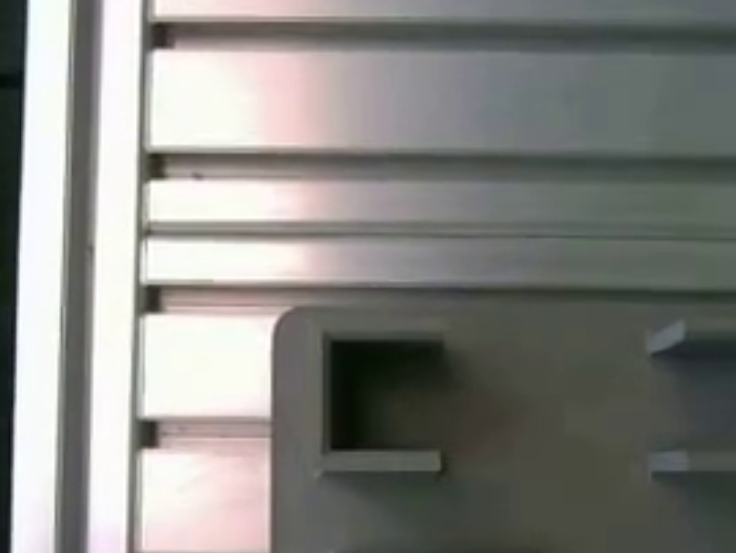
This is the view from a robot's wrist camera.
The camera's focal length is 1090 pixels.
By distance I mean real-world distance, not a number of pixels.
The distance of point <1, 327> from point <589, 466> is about 98 cm.
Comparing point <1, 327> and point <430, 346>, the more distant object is point <1, 327>.
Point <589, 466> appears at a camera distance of 30 cm.
